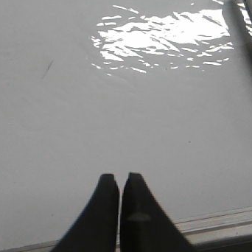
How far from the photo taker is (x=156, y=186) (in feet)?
0.807

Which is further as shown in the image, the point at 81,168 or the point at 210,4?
the point at 210,4

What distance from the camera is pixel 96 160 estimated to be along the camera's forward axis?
24.9 cm

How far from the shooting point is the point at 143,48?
279 millimetres

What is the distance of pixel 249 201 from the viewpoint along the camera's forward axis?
0.245 metres

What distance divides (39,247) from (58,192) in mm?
34

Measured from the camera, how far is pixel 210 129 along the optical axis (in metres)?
0.258

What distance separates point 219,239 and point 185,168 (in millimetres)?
48

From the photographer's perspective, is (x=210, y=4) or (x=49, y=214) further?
(x=210, y=4)

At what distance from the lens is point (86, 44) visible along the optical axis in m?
0.275

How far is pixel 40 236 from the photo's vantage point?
23.5 cm

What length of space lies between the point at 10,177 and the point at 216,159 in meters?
0.139

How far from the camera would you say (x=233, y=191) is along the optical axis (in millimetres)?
246

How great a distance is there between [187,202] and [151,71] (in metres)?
0.097

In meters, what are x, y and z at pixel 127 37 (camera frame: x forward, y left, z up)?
(0.281, -0.001, 0.070)

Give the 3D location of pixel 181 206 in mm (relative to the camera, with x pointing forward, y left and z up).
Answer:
(243, -36, -52)

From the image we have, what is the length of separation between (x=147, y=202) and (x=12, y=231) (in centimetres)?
16.7

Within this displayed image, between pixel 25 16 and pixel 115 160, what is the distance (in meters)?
0.133

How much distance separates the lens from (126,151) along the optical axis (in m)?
0.252

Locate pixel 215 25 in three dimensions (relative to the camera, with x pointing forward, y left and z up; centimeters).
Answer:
(29.3, -7.3, 8.2)
